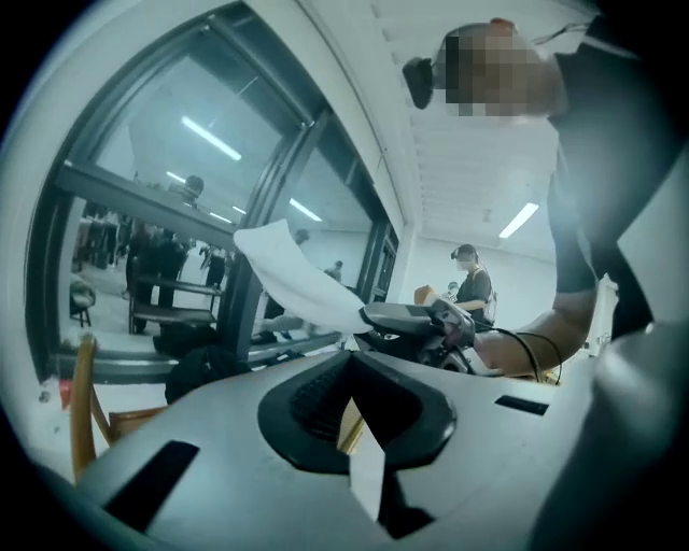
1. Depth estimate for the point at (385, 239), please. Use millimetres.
2420
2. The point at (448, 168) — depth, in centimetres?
183.0
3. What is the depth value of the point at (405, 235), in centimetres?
312.8
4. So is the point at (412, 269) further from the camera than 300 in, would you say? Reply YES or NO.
NO
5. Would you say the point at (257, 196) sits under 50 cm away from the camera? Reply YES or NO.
NO
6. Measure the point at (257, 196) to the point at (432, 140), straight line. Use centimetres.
208.7
